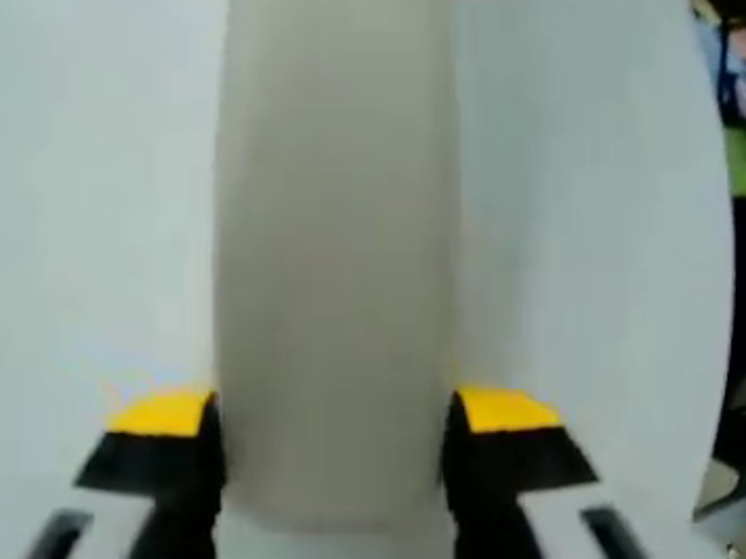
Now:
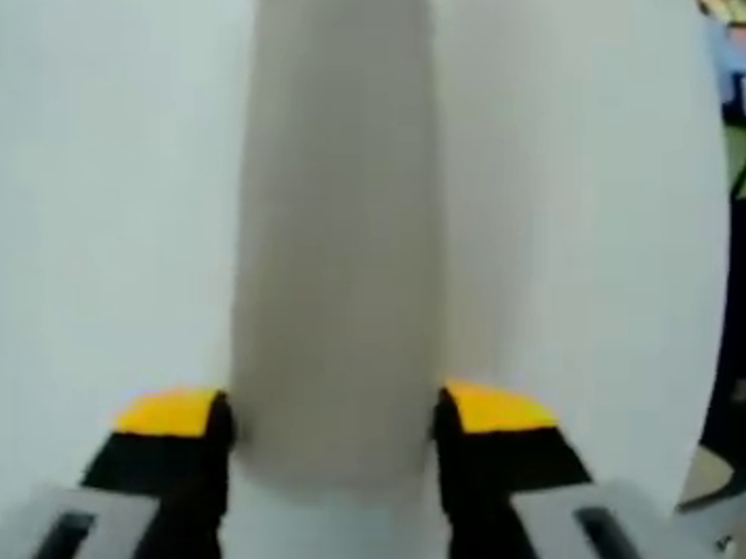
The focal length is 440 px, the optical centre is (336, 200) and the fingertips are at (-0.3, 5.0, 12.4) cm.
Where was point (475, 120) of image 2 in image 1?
[481, 121]
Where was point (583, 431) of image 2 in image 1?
[590, 434]
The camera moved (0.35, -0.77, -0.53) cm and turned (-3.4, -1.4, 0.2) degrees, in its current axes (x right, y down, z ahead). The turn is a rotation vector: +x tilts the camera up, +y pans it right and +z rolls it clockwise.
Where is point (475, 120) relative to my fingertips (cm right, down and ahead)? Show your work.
In image 1: (481, 121)
Lens distortion: small
Corrected for the turn = (481, 121) rotated by (3.4, 1.4, -0.2) degrees = (495, 92)
Parallax in y = 92 - 120 = -28 px
Pixels from centre = 92 - 200 = -108 px
Depth = (focal length × move down - pixels from centre × move ahead) / parallax = (440 × (-0.77) - (-108) × (-0.53)) / (-28) = (-338.8 - 57.24) / (-28) = -396.04 / (-28) = 14.1 cm
Right of the camera ≈ 4.7 cm
Down from the camera ≈ -2.7 cm
From the fingertips = (right, down, depth) - fingertips = (4.7, -2.7, 14.1) - (-0.3, 5.0, 12.4) = (5.0, -7.7, 1.7) cm
Between the fingers? no
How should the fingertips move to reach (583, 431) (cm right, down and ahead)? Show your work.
In image 1: (590, 434)
Lens distortion: too large to triangulate
Depth ≈ 13.0 cm
Right of the camera ≈ 9.3 cm
Down from the camera ≈ 8.7 cm
From the fingertips = (right, down, depth) - fingertips = (9.3, 8.7, 13.0) - (-0.3, 5.0, 12.4) = (9.6, 3.7, 0.6) cm
Between the fingers? no
